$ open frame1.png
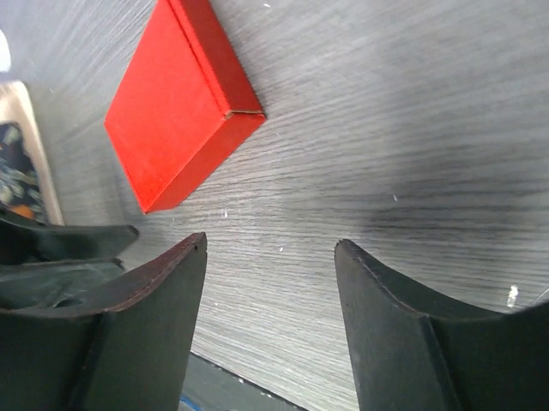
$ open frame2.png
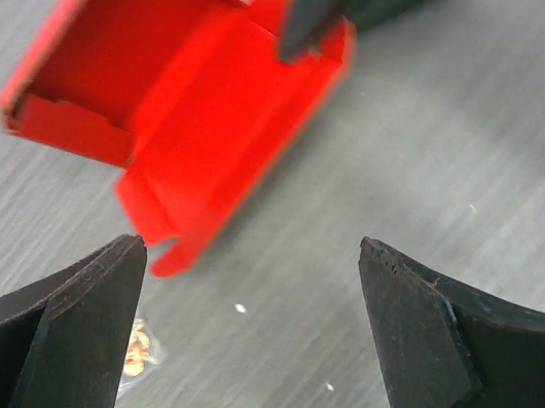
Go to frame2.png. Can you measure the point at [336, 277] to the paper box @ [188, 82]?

145 mm.

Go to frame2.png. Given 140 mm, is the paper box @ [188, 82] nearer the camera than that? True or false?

False.

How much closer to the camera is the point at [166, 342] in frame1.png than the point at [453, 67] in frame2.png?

124 mm.

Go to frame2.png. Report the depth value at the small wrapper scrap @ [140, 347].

241 mm.

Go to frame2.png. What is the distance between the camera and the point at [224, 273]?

236 mm.

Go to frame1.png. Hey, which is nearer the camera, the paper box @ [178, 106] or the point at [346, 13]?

The point at [346, 13].

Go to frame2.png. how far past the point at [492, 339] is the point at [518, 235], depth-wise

131 mm.

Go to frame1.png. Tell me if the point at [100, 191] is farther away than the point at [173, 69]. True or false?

True.

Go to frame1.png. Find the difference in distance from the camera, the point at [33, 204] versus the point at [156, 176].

244 mm.

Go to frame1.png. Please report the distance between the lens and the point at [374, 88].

130 mm.

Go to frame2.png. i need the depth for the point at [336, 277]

219 mm.

